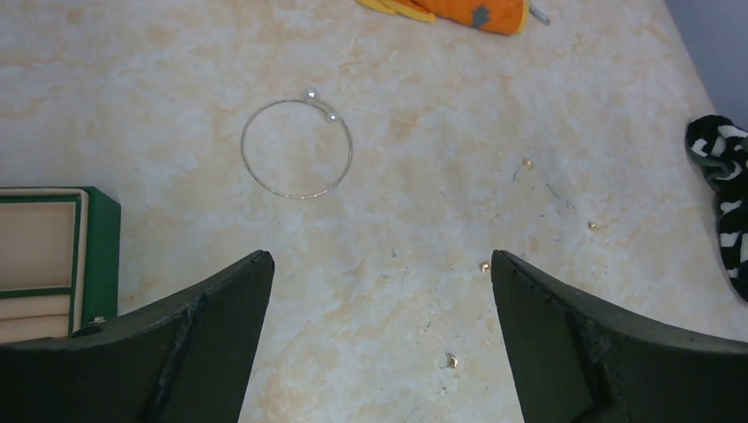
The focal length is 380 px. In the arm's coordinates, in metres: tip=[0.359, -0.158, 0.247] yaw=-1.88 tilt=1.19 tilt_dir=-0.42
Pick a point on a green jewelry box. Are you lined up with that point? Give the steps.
Green jewelry box: at (58, 220)
Spot straight below the gripper: (319, 302)
Offset right in the image ≈ -0.199 m
Offset up in the image ≈ 0.050 m
Image right, in the arm's axes = (cos(yaw), sin(yaw)) = (cos(-1.88), sin(-1.88)) = (-0.304, -0.953)
Image up, in the arm's axes = (-sin(yaw), cos(yaw)) = (0.953, -0.304)
Move = offset right × image right + offset up × image up = -0.199 × (-0.304, -0.953) + 0.050 × (0.953, -0.304) = (0.108, 0.174) m
New position = tip + move = (0.359, -0.158) + (0.108, 0.174) = (0.467, 0.016) m
Length of the move = √(0.108² + 0.174²) = 0.205 m
Lined up (within 0.02 m)? 0.205 ≥ 0.02, so no
